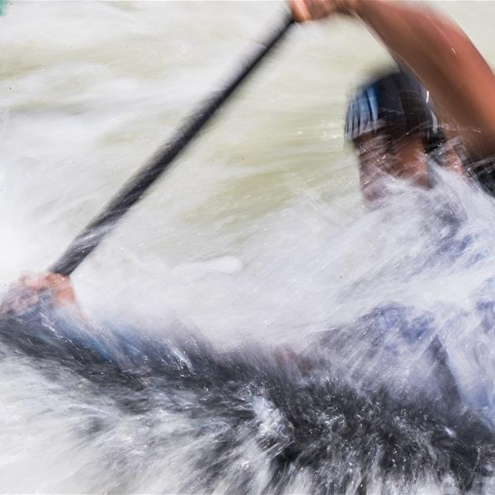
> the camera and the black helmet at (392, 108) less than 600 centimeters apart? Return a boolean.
true
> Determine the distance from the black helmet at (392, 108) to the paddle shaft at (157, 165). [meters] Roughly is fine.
Just about 0.59 meters.
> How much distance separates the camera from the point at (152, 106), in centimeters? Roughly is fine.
347 centimeters or so.
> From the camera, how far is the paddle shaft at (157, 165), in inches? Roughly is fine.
I'd estimate 112 inches.
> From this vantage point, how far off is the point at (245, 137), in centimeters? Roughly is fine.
338 centimeters.
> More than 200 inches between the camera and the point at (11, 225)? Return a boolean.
false
